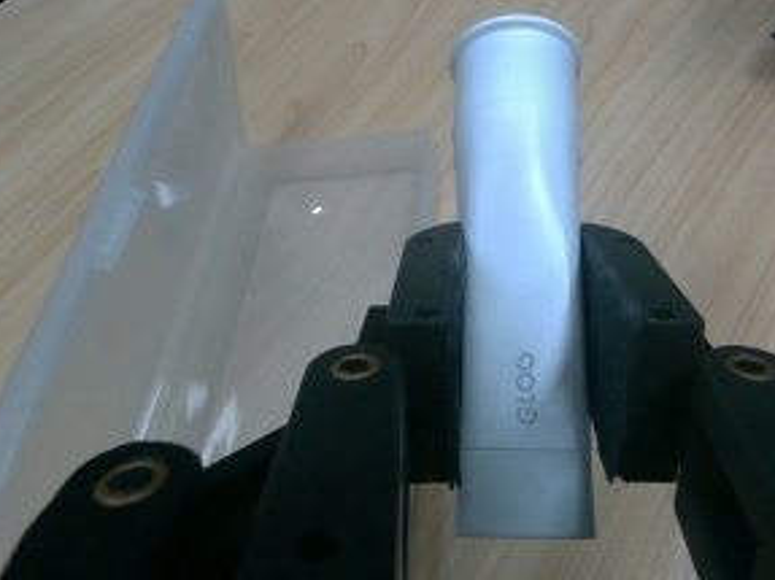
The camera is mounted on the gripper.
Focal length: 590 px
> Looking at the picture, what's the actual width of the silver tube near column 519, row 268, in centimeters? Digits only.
1.7
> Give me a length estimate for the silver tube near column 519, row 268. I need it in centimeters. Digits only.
8.3
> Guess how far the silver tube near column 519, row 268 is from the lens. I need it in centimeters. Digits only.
9.1
